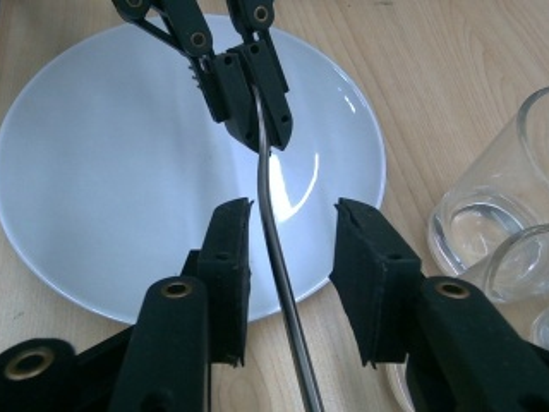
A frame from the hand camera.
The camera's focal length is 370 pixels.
From where the picture was taken, the spot at <96, 335> is about 6.6 inches away.
From where the picture was taken, the spot at <431, 100> is about 10.5 inches away.
From where the picture was taken, the spot at <114, 69> is about 8.8 inches away.
From where the picture was taken, the spot at <314, 174> is about 8.3 inches away.
